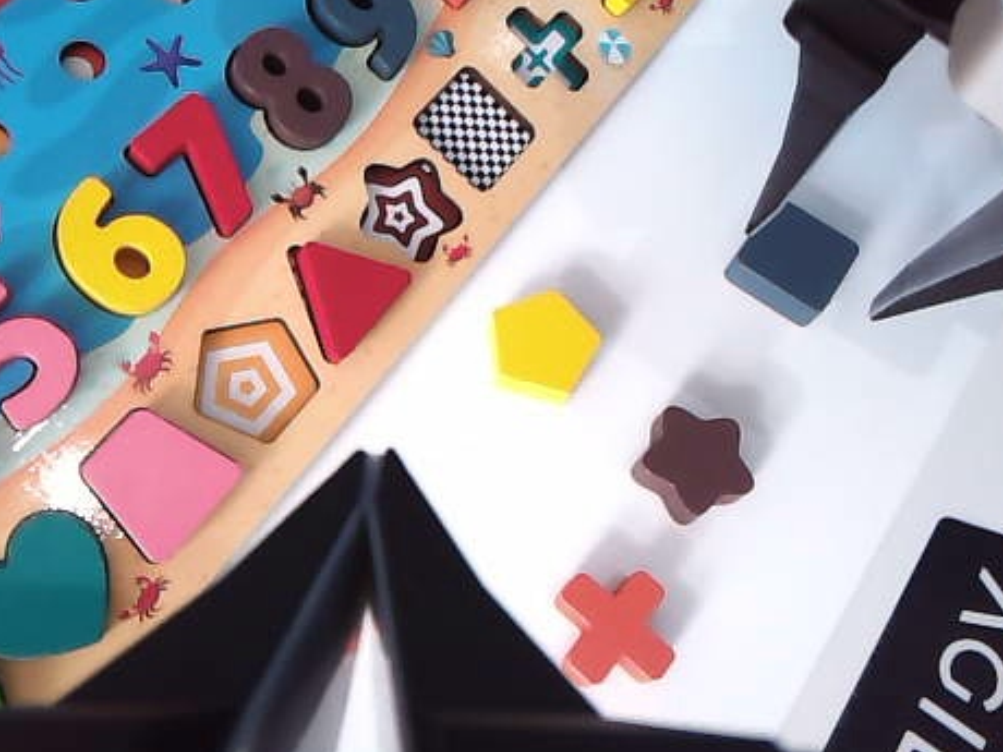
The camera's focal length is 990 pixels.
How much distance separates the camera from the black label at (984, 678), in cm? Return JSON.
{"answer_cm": 29.1}
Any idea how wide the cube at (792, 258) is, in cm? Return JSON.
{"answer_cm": 3.2}
